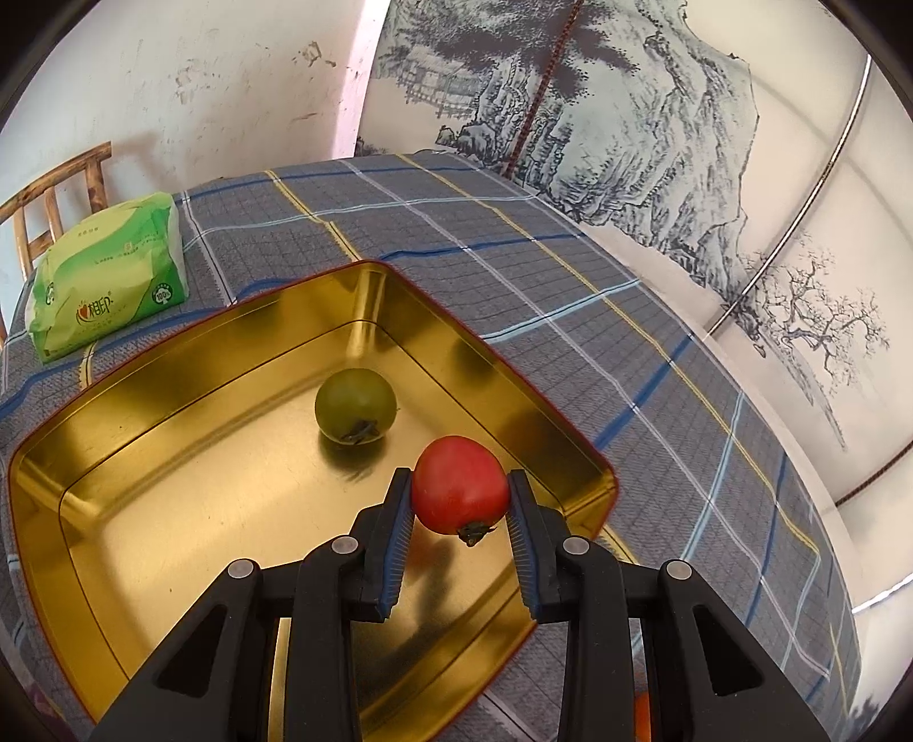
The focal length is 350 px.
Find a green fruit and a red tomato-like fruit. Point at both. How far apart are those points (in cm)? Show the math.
Green fruit: pixel (356, 403), depth ≈ 14.5 cm
Red tomato-like fruit: pixel (461, 493), depth ≈ 10.1 cm
Gap in the image plane ≈ 5.0 cm
Depth gap = 14.5 - 10.1 = 4.4 cm
Distance = √(gap in the image plane² + depth gap²) = √(5.0² + 4.4²) = 6.7 cm
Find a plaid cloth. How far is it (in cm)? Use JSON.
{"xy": [711, 490], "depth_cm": 22.5}
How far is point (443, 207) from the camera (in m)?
0.364
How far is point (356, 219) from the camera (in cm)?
29.6
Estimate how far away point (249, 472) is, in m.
0.141
